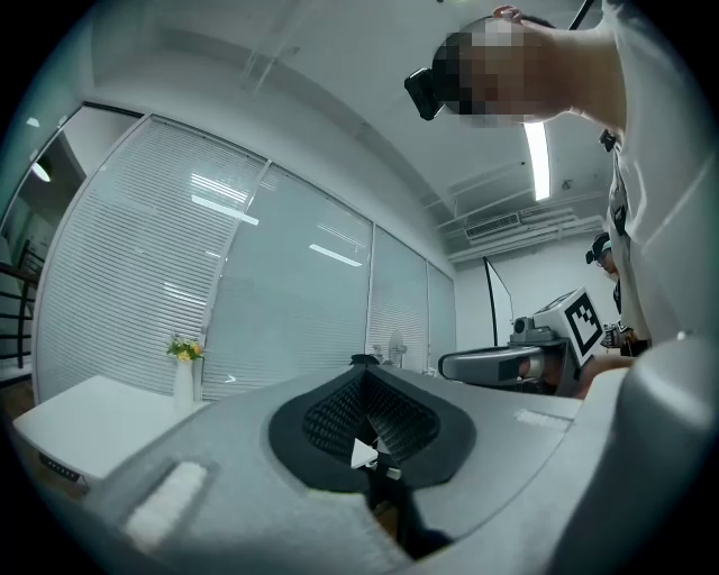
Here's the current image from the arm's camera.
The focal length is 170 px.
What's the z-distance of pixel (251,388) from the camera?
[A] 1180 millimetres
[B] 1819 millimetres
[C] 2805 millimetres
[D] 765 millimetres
D
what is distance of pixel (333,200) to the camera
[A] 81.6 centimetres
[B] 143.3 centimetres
B
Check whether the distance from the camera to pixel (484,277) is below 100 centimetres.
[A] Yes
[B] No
B
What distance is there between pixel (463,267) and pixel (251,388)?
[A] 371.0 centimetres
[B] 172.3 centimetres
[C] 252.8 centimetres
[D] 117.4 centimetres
A
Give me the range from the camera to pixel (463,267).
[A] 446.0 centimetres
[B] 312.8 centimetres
B
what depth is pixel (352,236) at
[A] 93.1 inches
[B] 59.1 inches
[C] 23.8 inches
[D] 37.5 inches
B
